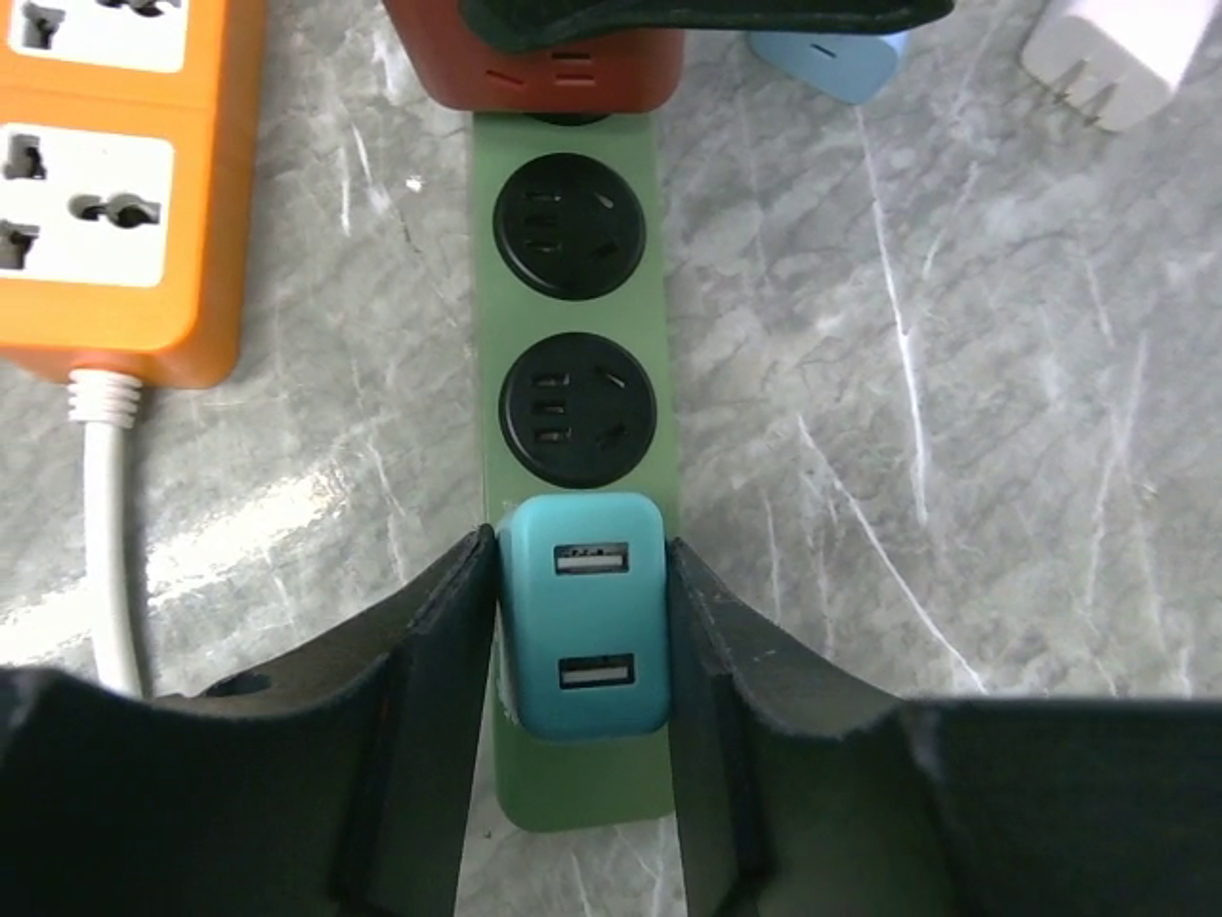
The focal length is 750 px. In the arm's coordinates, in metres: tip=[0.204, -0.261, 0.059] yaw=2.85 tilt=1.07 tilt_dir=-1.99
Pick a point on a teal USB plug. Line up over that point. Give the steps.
Teal USB plug: pixel (583, 621)
Going straight down, the gripper lands at: (578, 552)
Gap right in the picture ≈ -0.002 m
Gap up in the picture ≈ -0.013 m
Picture right, in the arm's axes = (cos(yaw), sin(yaw)) = (cos(2.85), sin(2.85)) = (-0.958, 0.287)
Picture up, in the arm's axes = (-sin(yaw), cos(yaw)) = (-0.287, -0.958)
Move = gap right × picture right + gap up × picture up = -0.002 × (-0.958, 0.287) + (-0.013) × (-0.287, -0.958) = (0.006, 0.012) m
Goal = tip + move = (0.204, -0.261) + (0.006, 0.012) = (0.210, -0.249) m
Distance to move = √(0.006² + 0.012²) = 0.013 m
Already lined up (within 0.02 m)? 0.013 < 0.02, so yes
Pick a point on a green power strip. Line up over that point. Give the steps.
Green power strip: pixel (571, 325)
Going straight down, the gripper lands at: (578, 552)
Gap right in the picture ≈ 0.001 m
Gap up in the picture ≈ 0.053 m
Picture right, in the arm's axes = (cos(yaw), sin(yaw)) = (cos(2.85), sin(2.85)) = (-0.958, 0.287)
Picture up, in the arm's axes = (-sin(yaw), cos(yaw)) = (-0.287, -0.958)
Move = gap right × picture right + gap up × picture up = 0.001 × (-0.958, 0.287) + 0.053 × (-0.287, -0.958) = (-0.016, -0.050) m
Goal = tip + move = (0.204, -0.261) + (-0.016, -0.050) = (0.188, -0.311) m
Distance to move = √((-0.016)² + (-0.050)²) = 0.052 m
Already lined up (within 0.02 m)? 0.052 ≥ 0.02, so no
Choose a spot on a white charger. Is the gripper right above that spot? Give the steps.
White charger: pixel (1116, 58)
Going straight down, the gripper lands at: (578, 552)
Gap right in the picture ≈ 0.173 m
Gap up in the picture ≈ 0.160 m
Picture right, in the arm's axes = (cos(yaw), sin(yaw)) = (cos(2.85), sin(2.85)) = (-0.958, 0.287)
Picture up, in the arm's axes = (-sin(yaw), cos(yaw)) = (-0.287, -0.958)
Move = gap right × picture right + gap up × picture up = 0.173 × (-0.958, 0.287) + 0.160 × (-0.287, -0.958) = (-0.212, -0.104) m
Goal = tip + move = (0.204, -0.261) + (-0.212, -0.104) = (-0.008, -0.365) m
Distance to move = √((-0.212)² + (-0.104)²) = 0.236 m
Lined up (within 0.02 m)? 0.236 ≥ 0.02, so no
